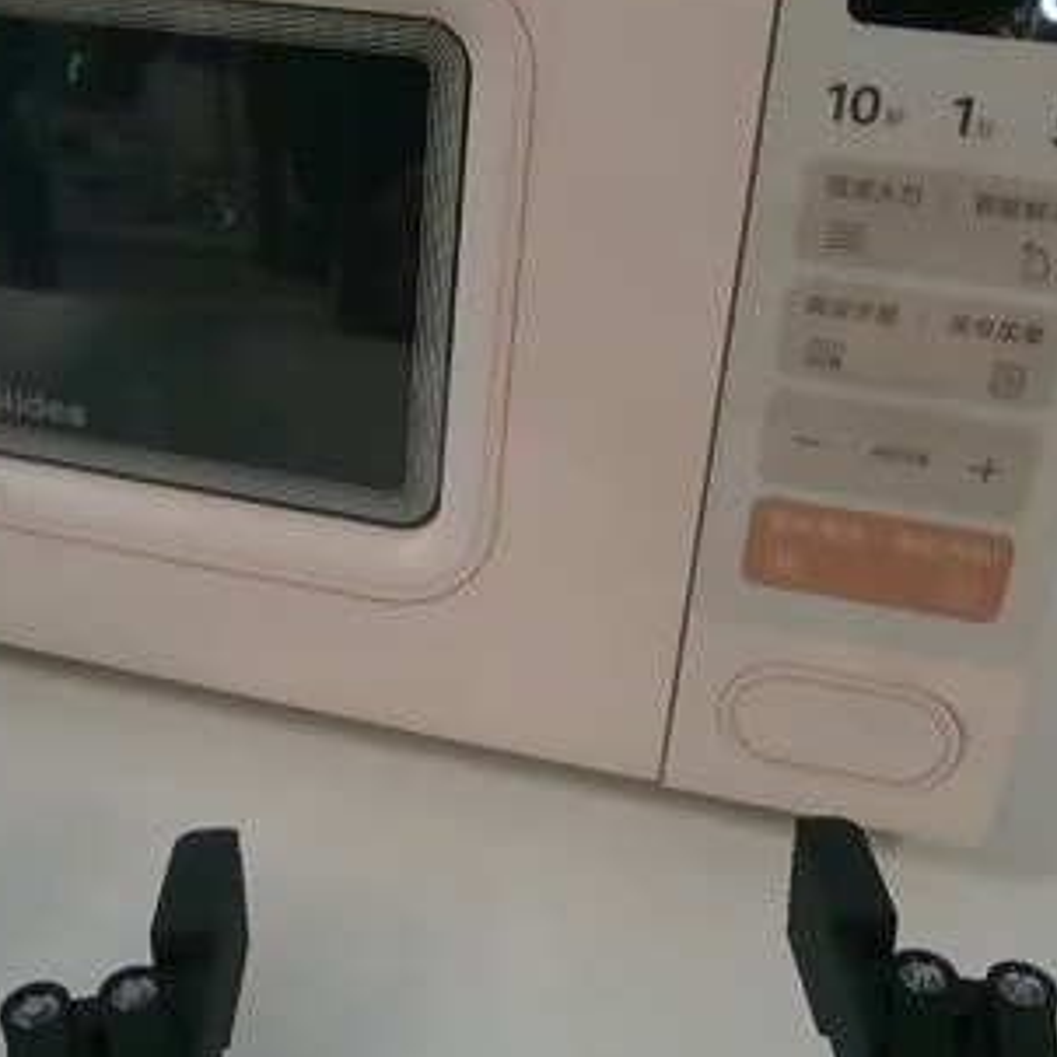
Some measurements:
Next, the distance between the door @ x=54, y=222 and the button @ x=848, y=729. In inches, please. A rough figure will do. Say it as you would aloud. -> Nine inches.
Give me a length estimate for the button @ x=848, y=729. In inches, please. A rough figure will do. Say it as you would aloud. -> Two inches.
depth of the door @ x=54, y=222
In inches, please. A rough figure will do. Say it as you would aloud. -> Thirteen inches.
